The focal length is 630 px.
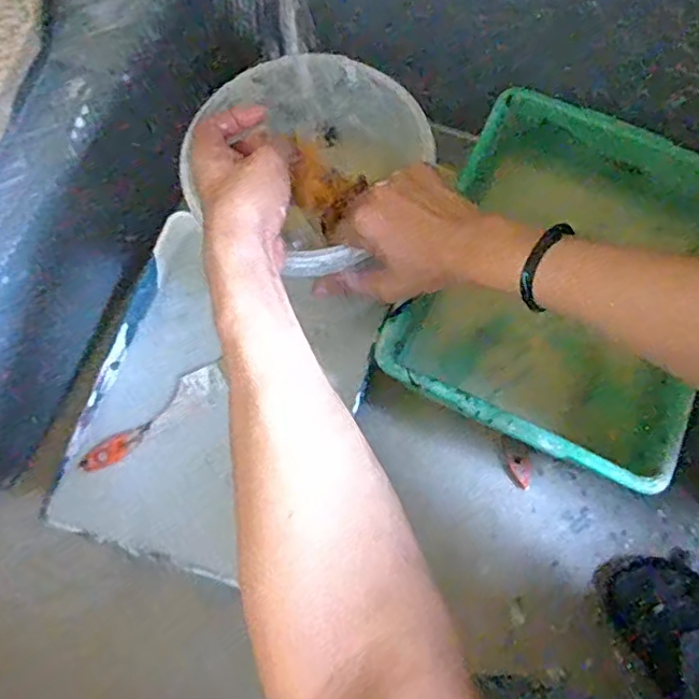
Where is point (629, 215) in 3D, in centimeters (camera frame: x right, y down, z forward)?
(35.1, -16.8, 73.7)

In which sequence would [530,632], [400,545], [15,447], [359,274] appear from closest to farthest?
[400,545] < [359,274] < [530,632] < [15,447]

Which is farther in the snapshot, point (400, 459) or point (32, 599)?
point (32, 599)

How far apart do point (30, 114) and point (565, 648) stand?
0.76 metres

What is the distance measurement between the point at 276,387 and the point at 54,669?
60.7 centimetres

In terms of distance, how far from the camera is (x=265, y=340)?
36.4 centimetres

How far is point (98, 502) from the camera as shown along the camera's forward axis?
703 mm

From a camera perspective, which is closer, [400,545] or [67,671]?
[400,545]

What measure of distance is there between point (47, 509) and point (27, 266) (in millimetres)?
250

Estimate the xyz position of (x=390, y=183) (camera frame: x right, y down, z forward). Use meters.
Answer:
(0.033, -0.128, 0.475)

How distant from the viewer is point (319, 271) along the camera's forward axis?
19.86 inches

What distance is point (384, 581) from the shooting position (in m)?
0.28

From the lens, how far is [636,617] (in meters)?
0.63

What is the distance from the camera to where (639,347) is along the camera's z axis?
349 millimetres

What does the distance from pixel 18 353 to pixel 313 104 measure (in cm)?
39.4

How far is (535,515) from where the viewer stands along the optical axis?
68.7 centimetres

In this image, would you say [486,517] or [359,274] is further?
[486,517]

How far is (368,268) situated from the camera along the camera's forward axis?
0.49 m

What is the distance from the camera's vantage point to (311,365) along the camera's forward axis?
14.45 inches

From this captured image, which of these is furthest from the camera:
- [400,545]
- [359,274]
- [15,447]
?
[15,447]

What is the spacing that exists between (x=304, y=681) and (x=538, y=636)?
0.47 meters

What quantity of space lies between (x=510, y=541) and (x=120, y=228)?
55.5 centimetres

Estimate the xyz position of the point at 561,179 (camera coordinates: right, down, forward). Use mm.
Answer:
(271, -218, 761)
